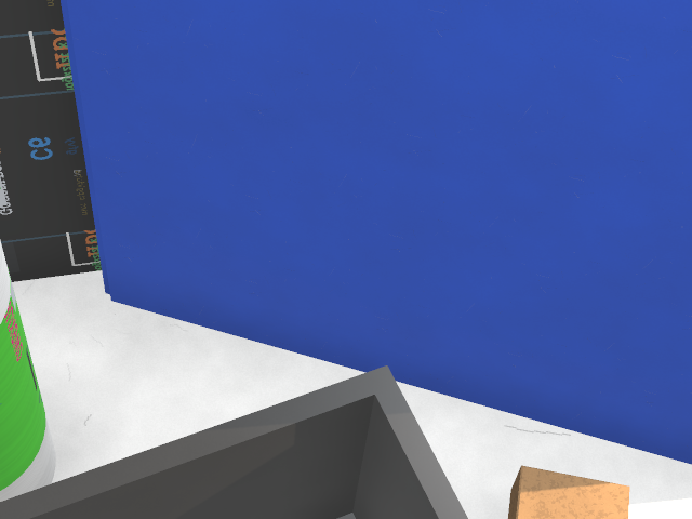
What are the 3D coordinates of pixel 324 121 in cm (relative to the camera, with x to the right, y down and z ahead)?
(-0.9, -5.7, 50.1)

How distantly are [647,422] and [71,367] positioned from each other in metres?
0.296

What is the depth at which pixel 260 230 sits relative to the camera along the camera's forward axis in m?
0.573

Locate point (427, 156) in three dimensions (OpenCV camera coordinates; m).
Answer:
(0.034, -0.042, 0.500)

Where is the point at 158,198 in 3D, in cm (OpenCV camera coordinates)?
(-8.8, -2.9, 57.5)

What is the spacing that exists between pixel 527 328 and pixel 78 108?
23.0cm

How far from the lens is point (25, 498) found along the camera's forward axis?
46.4 cm

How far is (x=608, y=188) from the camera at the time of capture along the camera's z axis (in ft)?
1.591

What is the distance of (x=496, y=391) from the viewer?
2.053 ft

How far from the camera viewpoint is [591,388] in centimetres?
59.9

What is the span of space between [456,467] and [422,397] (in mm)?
43

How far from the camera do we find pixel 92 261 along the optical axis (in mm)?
663

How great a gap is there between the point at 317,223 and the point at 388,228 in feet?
0.112

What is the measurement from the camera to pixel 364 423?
520mm

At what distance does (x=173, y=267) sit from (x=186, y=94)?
5.16 inches

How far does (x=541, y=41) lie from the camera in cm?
43.5

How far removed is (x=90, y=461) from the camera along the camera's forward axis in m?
0.605
